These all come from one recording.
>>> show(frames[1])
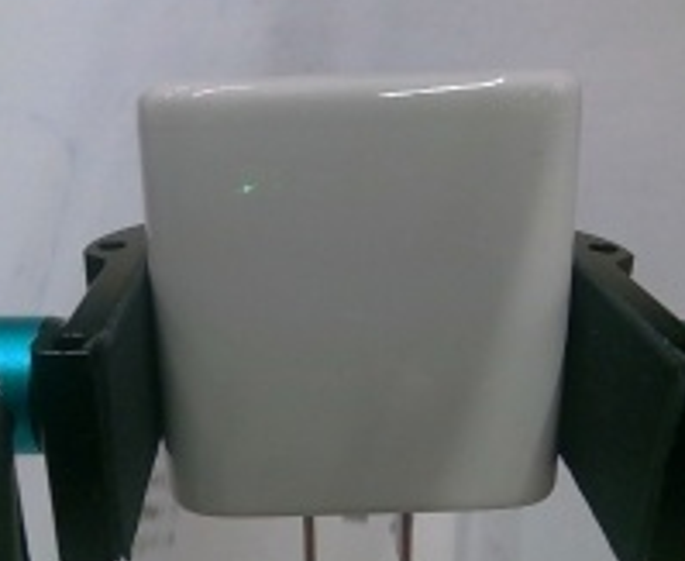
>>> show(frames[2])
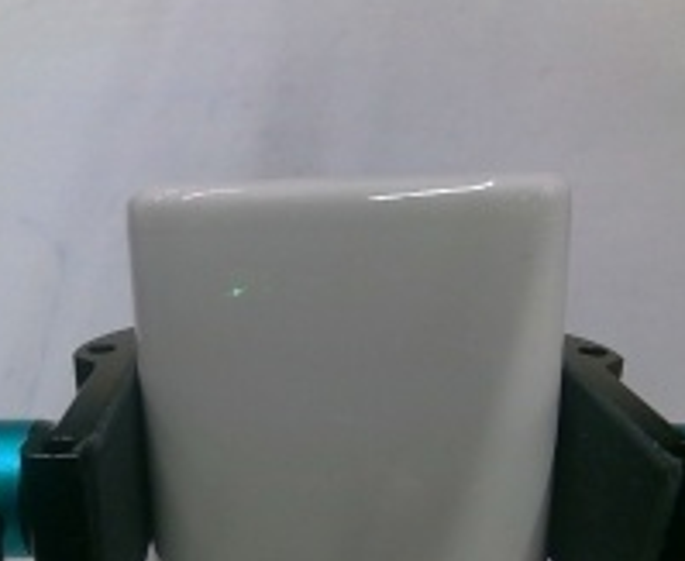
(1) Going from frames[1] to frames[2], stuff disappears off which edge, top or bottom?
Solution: bottom
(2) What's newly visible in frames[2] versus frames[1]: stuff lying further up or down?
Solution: up
